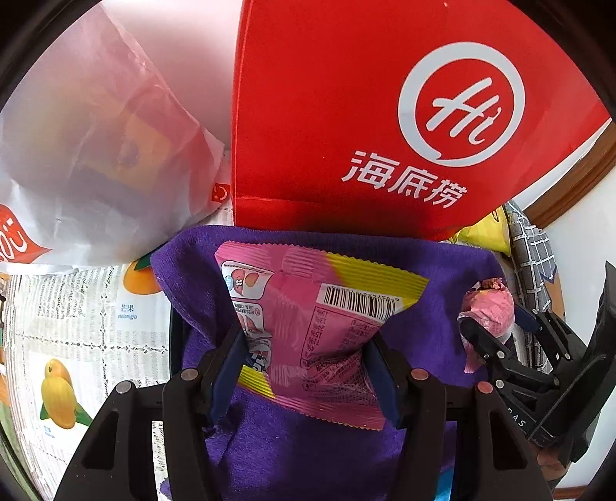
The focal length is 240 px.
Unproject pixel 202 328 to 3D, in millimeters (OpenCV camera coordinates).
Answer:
(-58, 35, 124)

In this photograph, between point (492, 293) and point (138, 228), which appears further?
point (492, 293)

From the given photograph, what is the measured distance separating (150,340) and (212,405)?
0.371 feet

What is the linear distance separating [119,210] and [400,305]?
0.488 ft

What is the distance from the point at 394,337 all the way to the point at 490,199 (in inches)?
5.71

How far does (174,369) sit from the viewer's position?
0.112 m

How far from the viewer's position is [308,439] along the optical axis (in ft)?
0.451

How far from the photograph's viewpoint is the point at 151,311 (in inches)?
5.81

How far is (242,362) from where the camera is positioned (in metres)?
0.094

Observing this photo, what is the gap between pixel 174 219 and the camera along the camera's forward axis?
0.145m

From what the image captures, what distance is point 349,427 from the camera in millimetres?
148

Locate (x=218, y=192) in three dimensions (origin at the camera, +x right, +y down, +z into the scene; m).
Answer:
(-0.074, -0.065, 0.189)

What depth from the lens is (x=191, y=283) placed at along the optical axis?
5.21 inches

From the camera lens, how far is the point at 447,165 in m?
0.118

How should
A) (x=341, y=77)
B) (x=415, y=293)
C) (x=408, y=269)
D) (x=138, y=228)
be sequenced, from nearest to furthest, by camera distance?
(x=341, y=77) → (x=415, y=293) → (x=138, y=228) → (x=408, y=269)

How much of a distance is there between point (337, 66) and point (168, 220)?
0.136 meters

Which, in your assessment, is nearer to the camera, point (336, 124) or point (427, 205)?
point (336, 124)

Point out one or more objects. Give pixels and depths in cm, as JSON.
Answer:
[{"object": "pink-and-yellow packet", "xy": [308, 331], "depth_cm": 9.2}]
